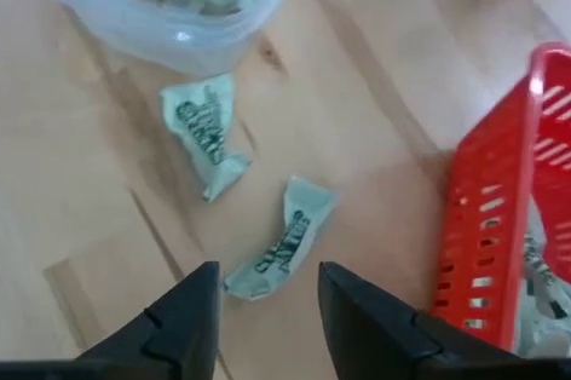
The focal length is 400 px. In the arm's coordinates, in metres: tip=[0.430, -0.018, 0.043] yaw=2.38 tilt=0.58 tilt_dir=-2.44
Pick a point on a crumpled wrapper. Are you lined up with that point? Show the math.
Crumpled wrapper: pixel (282, 242)
Spot straight below the gripper: (262, 287)
Offset right in the picture ≈ 0.009 m
Offset up in the picture ≈ 0.017 m
Picture right, in the arm's axes = (cos(yaw), sin(yaw)) = (cos(2.38), sin(2.38)) = (-0.724, 0.690)
Picture up, in the arm's axes = (-sin(yaw), cos(yaw)) = (-0.690, -0.724)
Move = offset right * picture right + offset up * picture up = 0.009 * (-0.724, 0.690) + 0.017 * (-0.690, -0.724) = (-0.018, -0.006) m
Target = tip + move = (0.430, -0.018) + (-0.018, -0.006) = (0.412, -0.024) m
Length of the move = sqrt((-0.018)^2 + (-0.006)^2) = 0.019 m
Lined up (within 0.02 m)? 0.019 < 0.02, so yes
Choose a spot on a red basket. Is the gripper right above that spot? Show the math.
Red basket: pixel (497, 206)
Spot straight below the gripper: (262, 287)
Offset right in the picture ≈ 0.077 m
Offset up in the picture ≈ 0.025 m
Picture right, in the arm's axes = (cos(yaw), sin(yaw)) = (cos(2.38), sin(2.38)) = (-0.724, 0.690)
Picture up, in the arm's axes = (-sin(yaw), cos(yaw)) = (-0.690, -0.724)
Move = offset right * picture right + offset up * picture up = 0.077 * (-0.724, 0.690) + 0.025 * (-0.690, -0.724) = (-0.073, 0.035) m
Target = tip + move = (0.430, -0.018) + (-0.073, 0.035) = (0.357, 0.017) m
Length of the move = sqrt((-0.073)^2 + 0.035^2) = 0.081 m
Lined up (within 0.02 m)? 0.081 >= 0.02, so no
